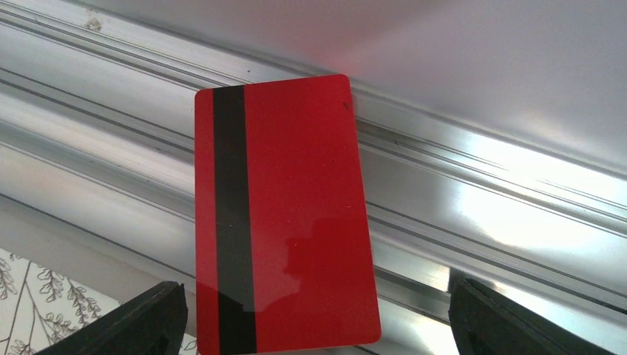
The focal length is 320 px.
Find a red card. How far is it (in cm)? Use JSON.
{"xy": [286, 275], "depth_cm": 9.4}
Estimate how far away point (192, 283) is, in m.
0.11
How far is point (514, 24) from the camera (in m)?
0.11
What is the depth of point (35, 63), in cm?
14.0
